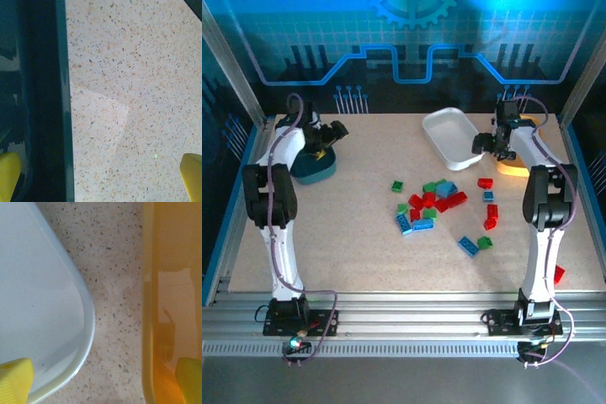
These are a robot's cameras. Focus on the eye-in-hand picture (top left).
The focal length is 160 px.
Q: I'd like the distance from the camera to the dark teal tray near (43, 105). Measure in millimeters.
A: ~118 mm.
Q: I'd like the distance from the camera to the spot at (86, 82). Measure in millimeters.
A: ~167 mm.
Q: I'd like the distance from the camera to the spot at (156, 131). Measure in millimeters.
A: ~229 mm.
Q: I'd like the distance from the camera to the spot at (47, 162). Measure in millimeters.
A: ~120 mm.
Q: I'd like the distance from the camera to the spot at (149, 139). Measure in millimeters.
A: ~224 mm.
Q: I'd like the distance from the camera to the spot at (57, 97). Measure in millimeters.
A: ~95 mm.
